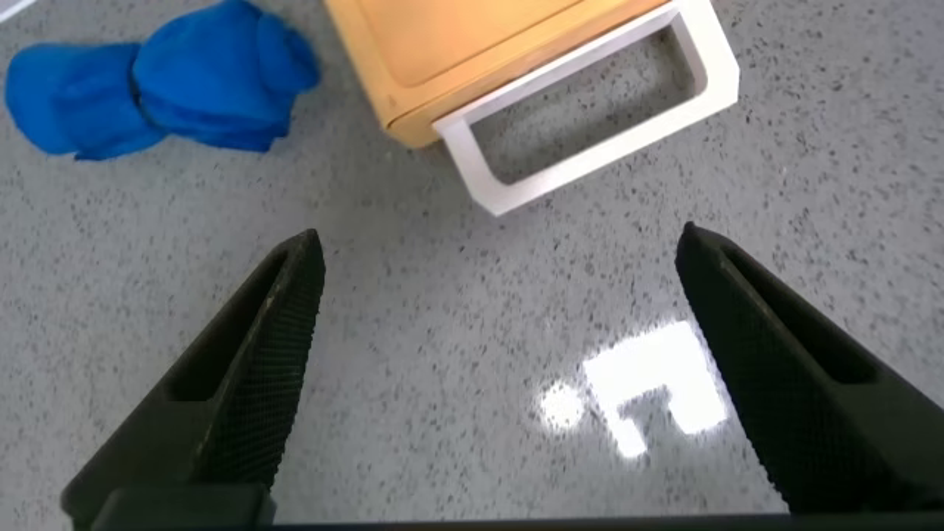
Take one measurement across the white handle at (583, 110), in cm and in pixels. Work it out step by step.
Real span: about 14.6 cm
Opposite edges: (460, 173), (726, 39)
Span in pixels = sqrt((726 - 460)^2 + (173 - 39)^2) = 298 px
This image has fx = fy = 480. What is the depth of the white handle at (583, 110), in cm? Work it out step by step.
Distance from the camera = focal length * real span / span in pixels = 480 * 14.6 / 298 = 23.5 cm
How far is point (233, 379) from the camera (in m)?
0.075
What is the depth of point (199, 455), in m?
0.064
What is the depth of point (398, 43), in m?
0.219
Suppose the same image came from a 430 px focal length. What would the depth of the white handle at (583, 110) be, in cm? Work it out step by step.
Distance from the camera = focal length * real span / span in pixels = 430 * 14.6 / 298 = 21.1 cm
